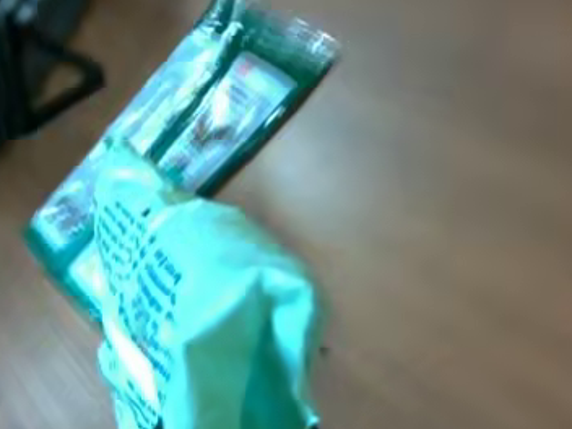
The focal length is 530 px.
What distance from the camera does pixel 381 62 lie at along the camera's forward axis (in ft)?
1.323

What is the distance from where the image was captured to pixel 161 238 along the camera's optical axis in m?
0.113

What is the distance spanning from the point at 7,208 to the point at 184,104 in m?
0.225

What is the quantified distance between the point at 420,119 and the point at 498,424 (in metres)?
0.201

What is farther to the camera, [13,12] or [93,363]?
[13,12]

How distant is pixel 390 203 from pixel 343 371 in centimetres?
11.7

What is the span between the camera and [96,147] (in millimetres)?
487

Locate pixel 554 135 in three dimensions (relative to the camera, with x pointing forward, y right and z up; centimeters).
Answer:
(34.3, 16.6, 4.9)

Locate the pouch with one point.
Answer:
(197,322)

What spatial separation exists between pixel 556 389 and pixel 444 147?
16.2 cm

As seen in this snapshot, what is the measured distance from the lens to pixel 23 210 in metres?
0.505

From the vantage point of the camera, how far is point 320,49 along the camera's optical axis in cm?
42.5

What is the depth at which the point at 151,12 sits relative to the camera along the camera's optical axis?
513 mm

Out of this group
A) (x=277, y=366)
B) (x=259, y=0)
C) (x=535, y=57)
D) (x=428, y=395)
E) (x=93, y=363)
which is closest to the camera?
(x=277, y=366)

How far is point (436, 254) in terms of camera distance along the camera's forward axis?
0.348 meters

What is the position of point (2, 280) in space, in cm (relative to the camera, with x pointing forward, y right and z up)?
(48.9, -27.7, -6.4)

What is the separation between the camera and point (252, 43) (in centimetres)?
45.1

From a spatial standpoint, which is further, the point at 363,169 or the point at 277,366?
the point at 363,169
